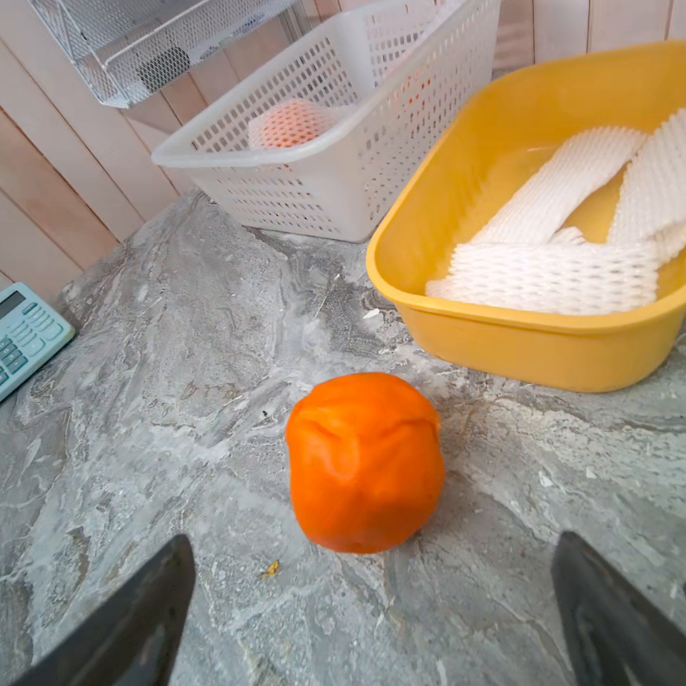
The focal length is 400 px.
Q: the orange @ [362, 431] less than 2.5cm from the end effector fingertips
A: no
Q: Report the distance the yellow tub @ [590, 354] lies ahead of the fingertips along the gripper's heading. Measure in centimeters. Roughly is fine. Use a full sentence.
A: The approach depth from the fingertips to the yellow tub @ [590, 354] is about 9cm.
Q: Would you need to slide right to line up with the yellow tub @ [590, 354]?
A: yes
